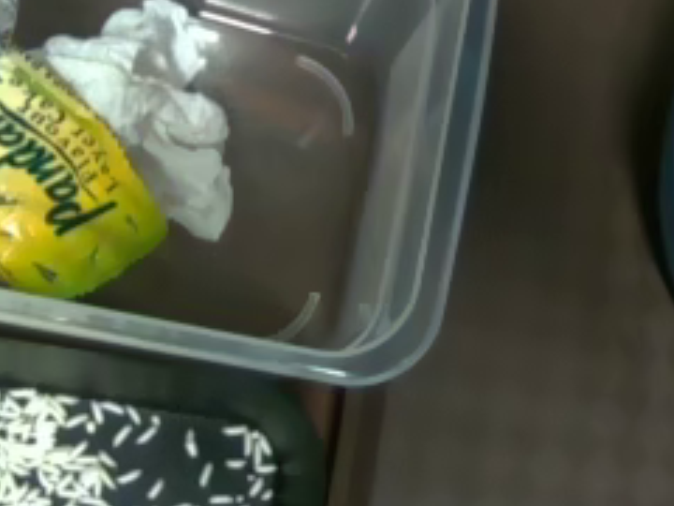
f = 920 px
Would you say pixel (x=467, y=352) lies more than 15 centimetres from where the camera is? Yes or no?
Yes

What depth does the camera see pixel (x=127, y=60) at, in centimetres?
Pixel (x=127, y=60) sits 24.7 centimetres from the camera.

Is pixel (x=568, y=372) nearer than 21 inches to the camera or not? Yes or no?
Yes

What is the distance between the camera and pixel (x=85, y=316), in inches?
Pixel (x=85, y=316) has a depth from the camera of 7.2 inches.

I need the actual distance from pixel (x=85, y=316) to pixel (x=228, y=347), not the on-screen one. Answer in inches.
A straight line from pixel (x=85, y=316) to pixel (x=228, y=347) would be 1.1 inches long.

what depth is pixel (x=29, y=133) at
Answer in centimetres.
Along the camera's viewing axis, pixel (x=29, y=133) is 24.9 centimetres out.

